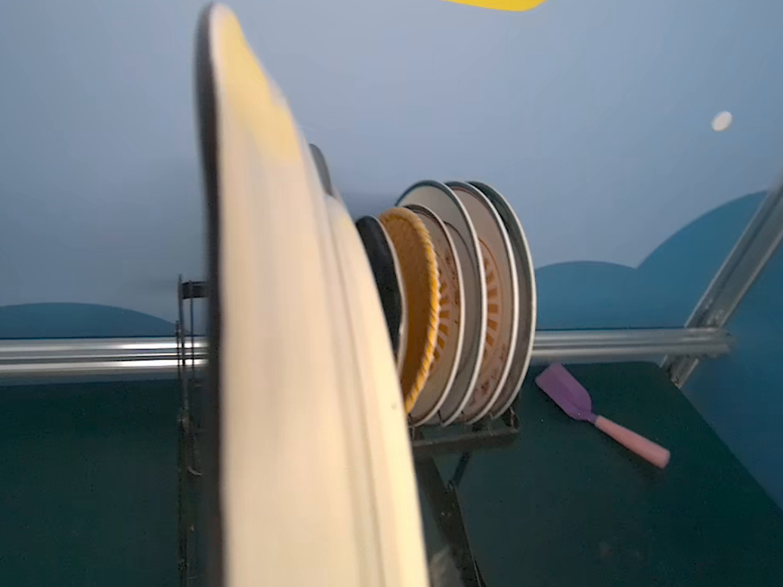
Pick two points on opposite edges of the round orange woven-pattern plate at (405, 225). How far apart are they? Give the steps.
Actual span ≈ 12.9 cm
Edge pixels: (403, 208), (425, 376)
Span in the image = √((425 − 403)² + (376 − 208)²) = 169 px
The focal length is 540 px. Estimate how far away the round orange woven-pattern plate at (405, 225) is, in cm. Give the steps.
Distance from the camera = focal length × actual span / span in the image = 540 × 12.9 / 169 = 41.2 cm
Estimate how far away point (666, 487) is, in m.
0.733
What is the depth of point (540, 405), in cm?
80.7
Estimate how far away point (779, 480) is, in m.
0.809
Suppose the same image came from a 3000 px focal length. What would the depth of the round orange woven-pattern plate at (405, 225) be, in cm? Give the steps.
Distance from the camera = focal length × actual span / span in the image = 3000 × 12.9 / 169 = 229.0 cm
